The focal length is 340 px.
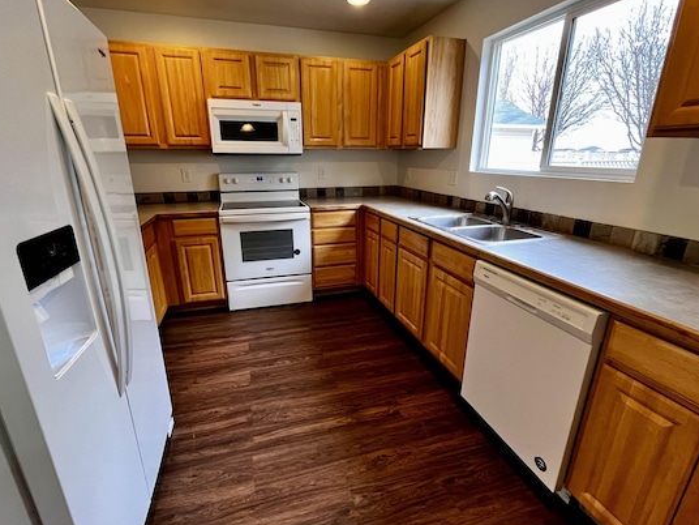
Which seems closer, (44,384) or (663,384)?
(44,384)

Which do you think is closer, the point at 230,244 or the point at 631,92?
the point at 631,92

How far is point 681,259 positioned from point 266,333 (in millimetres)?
2408

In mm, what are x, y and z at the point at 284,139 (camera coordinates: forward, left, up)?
(2973, 562, 1065)

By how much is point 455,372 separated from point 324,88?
2579 mm

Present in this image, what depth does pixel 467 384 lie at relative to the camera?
1759 mm

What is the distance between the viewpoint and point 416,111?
2.72 m

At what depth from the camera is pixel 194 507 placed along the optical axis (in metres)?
1.32

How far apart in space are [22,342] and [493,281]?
1.53m

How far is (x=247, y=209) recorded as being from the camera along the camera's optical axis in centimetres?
288

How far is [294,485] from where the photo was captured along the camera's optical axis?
4.66 feet

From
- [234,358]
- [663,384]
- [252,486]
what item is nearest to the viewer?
[663,384]

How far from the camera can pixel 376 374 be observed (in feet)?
7.07

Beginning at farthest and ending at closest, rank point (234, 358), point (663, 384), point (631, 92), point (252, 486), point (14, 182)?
1. point (234, 358)
2. point (631, 92)
3. point (252, 486)
4. point (663, 384)
5. point (14, 182)

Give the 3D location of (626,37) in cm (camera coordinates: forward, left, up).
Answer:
(167, -132, 107)

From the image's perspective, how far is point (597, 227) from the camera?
1.76m

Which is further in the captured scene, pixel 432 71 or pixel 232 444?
pixel 432 71

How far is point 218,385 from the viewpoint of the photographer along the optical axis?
6.64 feet

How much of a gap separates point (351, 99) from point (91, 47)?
237 centimetres

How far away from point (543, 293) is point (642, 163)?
2.82ft

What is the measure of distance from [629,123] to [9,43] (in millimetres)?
2275

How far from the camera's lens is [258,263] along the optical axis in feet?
9.72

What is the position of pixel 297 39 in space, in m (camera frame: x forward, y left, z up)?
(3.18, 0.48, 2.05)
